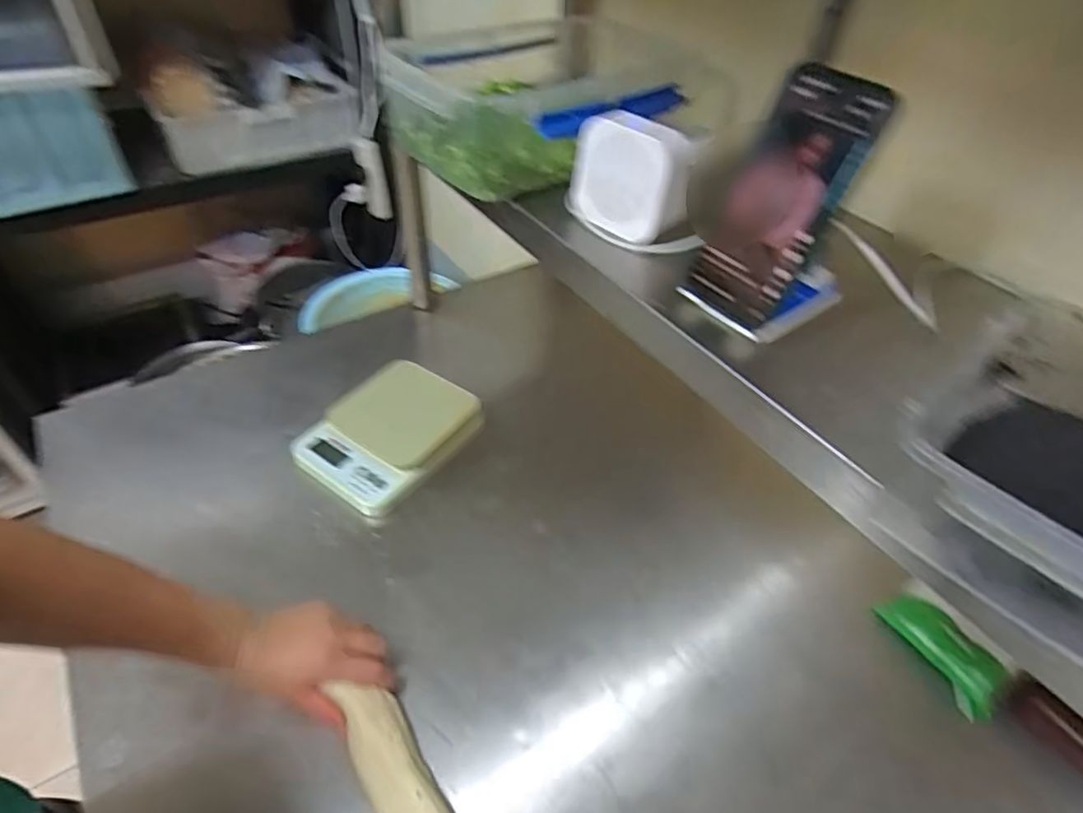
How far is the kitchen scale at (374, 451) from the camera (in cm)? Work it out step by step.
Opposite edges: (326, 489), (448, 380)
Actual span ≈ 19.9 cm
Apparent span = √((448 − 326)² + (489 − 380)²) = 164 px
Focal length ≈ 600 px
Depth = focal length × actual span ÷ apparent span = 600 × 19.9 ÷ 164 = 72.8 cm
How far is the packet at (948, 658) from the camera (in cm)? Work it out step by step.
Opposite edges: (885, 601), (990, 718)
Actual span ≈ 15.0 cm
Apparent span = √((990 − 885)² + (718 − 601)²) = 157 px
Depth = focal length × actual span ÷ apparent span = 600 × 15.0 ÷ 157 = 57.3 cm
